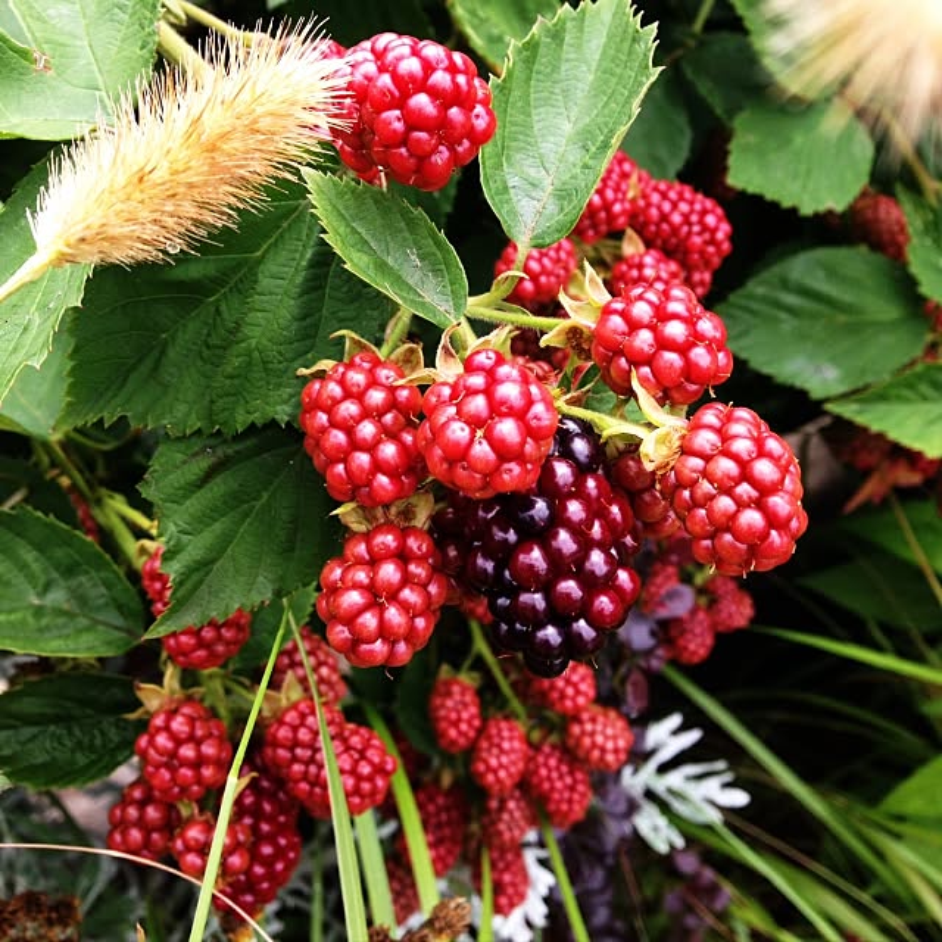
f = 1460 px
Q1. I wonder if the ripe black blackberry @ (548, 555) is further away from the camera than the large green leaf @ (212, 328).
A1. No.

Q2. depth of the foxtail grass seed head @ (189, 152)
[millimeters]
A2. 168 mm.

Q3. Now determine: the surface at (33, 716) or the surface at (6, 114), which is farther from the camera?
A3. The surface at (33, 716).

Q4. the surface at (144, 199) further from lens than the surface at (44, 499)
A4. No.

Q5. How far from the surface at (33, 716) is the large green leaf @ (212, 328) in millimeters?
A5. 75 mm.

